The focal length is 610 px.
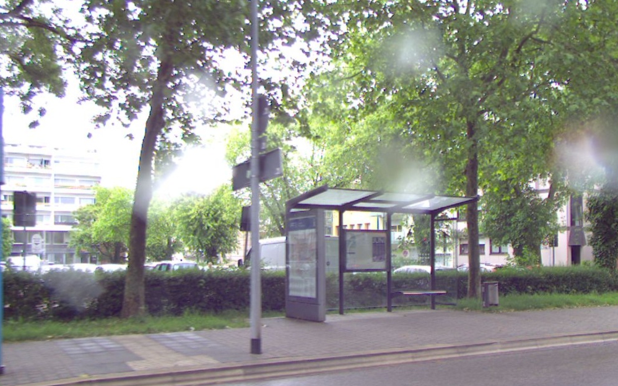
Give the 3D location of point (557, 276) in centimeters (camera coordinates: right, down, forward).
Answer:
(891, 289, 2204)

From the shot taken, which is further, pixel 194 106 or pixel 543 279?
pixel 543 279

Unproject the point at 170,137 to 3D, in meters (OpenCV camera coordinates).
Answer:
(-3.99, -1.52, 17.59)

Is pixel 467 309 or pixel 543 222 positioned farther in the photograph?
pixel 543 222

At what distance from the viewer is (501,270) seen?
2068 cm

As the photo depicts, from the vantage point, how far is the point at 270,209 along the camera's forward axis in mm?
49385

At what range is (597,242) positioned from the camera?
23.9m

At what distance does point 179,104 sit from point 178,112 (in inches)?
26.4

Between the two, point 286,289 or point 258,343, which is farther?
point 286,289

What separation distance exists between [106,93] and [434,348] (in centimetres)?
703

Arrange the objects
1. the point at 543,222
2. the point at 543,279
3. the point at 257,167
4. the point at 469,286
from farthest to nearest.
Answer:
the point at 543,222 > the point at 543,279 > the point at 469,286 > the point at 257,167

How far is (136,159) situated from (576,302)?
12235mm

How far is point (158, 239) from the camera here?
72.8 meters

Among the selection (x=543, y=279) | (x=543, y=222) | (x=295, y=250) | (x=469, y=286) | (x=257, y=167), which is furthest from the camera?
(x=543, y=222)

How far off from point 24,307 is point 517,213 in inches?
847

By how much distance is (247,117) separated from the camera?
9.35 metres

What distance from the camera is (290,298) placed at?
13650mm

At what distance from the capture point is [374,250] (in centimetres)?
1551

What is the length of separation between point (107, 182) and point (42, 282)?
67.5 m

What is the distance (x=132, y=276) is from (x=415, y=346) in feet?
20.6

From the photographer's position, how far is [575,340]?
1134 centimetres

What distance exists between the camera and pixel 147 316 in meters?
12.1

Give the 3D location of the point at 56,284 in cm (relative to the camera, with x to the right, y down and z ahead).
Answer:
(-567, 197, 1338)
